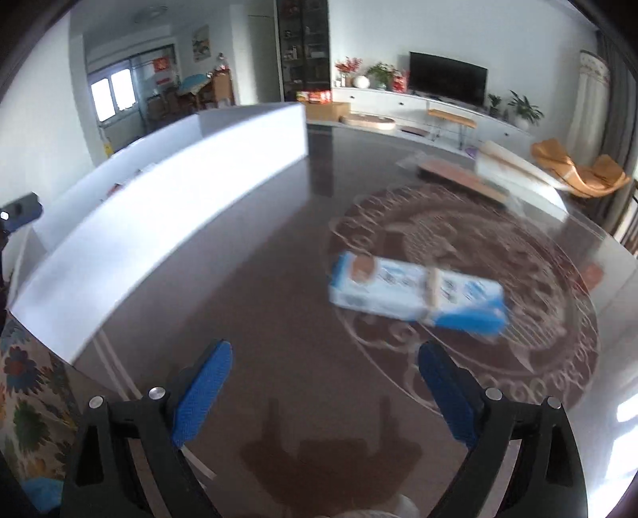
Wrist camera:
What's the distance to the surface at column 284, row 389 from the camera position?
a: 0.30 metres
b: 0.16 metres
b

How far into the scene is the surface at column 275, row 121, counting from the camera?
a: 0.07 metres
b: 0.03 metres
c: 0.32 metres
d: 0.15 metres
c

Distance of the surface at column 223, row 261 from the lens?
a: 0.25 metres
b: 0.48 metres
a

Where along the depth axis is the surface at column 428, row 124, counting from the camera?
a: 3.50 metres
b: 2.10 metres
b

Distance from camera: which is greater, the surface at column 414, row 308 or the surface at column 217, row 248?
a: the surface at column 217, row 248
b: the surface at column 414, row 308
a

